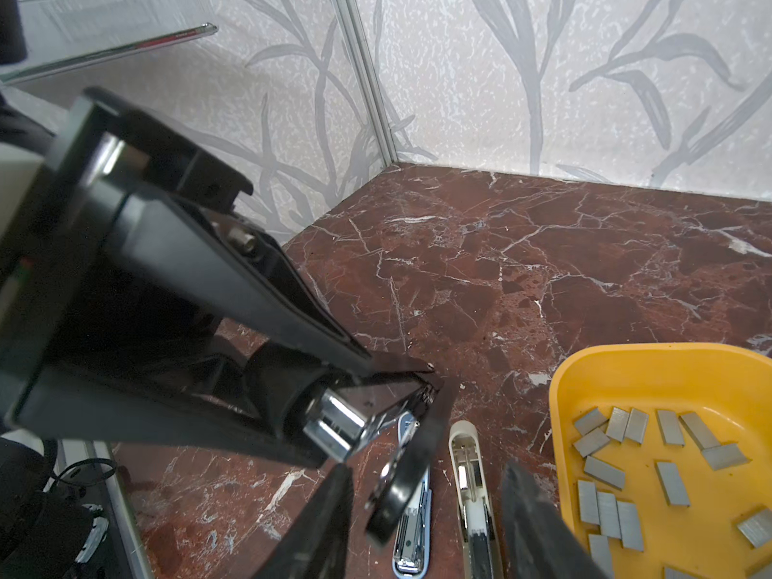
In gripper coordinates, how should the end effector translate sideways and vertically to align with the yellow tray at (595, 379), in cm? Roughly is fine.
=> right: 15 centimeters / down: 10 centimeters
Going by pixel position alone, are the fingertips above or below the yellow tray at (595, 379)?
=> below
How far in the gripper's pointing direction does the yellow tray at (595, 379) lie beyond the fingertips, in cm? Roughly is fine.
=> 16 centimeters
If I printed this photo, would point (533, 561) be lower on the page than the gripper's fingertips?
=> yes
